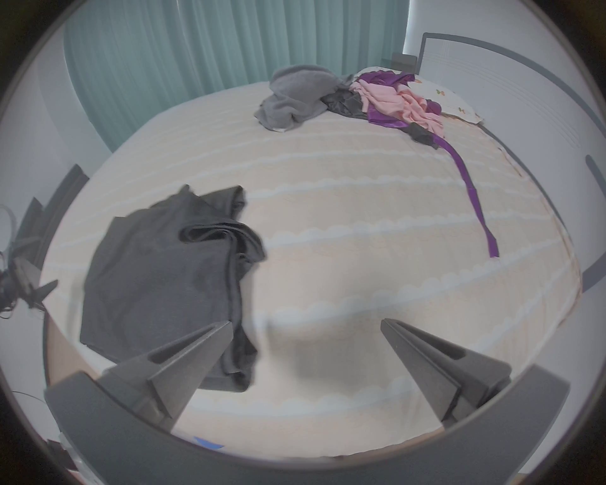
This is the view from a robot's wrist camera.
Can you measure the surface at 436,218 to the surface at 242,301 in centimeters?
24.4 cm
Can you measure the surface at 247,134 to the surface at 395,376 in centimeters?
44.2 cm
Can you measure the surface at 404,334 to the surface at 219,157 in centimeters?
34.7 cm
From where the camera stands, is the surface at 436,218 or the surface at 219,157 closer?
The surface at 436,218
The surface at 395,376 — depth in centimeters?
9.9 cm
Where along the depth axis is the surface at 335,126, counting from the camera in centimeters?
30.3 cm
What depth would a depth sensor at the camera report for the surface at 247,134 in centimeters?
30.3 cm
